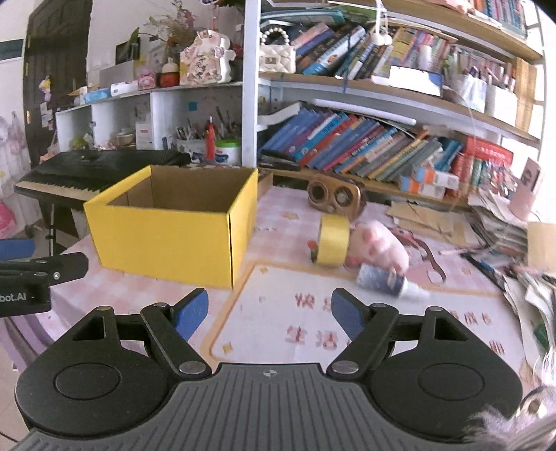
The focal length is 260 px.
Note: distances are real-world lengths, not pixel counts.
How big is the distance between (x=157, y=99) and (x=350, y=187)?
0.768 m

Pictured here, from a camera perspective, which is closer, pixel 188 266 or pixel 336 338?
pixel 336 338

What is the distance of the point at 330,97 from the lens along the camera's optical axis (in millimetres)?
764

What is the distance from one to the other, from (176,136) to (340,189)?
2.396 feet

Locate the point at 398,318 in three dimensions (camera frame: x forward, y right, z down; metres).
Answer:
(0.085, 0.049, 0.033)

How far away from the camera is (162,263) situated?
34.7cm

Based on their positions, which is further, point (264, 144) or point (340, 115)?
point (264, 144)

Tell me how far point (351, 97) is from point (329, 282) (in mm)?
637

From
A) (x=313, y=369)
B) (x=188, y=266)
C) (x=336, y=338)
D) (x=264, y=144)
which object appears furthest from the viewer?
(x=264, y=144)

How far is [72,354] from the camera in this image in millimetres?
48

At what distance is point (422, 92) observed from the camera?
0.523 metres

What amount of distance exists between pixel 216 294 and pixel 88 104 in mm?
1151

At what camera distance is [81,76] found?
107.5 centimetres

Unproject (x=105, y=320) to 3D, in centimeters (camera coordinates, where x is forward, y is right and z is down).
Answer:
(7.1, -5.4, 3.0)

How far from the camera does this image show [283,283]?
0.376m

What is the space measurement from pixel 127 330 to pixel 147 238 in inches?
10.73

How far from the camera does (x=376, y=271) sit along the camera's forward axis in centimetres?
35.4

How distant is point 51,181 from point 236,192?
858 mm

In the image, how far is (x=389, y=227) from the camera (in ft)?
1.807

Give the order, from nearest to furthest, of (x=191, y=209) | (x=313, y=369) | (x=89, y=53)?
(x=313, y=369) → (x=191, y=209) → (x=89, y=53)

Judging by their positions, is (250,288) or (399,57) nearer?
(250,288)

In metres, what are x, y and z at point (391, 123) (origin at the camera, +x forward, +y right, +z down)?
(0.649, 0.357, -0.314)

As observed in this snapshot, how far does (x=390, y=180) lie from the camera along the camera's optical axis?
2.368 feet
